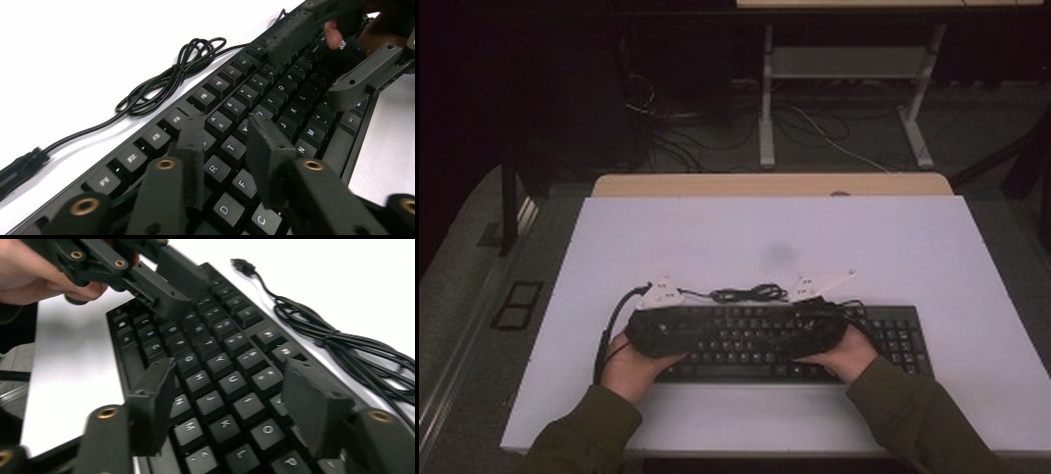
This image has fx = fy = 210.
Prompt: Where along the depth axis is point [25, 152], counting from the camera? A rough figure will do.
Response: The depth is 14 cm.

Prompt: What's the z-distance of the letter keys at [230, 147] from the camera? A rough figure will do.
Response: About 14 cm from the camera.

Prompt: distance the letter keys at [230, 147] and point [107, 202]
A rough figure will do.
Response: About 9 cm apart.

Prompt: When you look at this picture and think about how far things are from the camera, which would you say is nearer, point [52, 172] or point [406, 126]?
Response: Point [52, 172] is closest.

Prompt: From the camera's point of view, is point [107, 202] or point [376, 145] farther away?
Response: Point [376, 145] is the farther one.

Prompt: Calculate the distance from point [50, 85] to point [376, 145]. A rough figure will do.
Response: Around 28 cm, point to point.

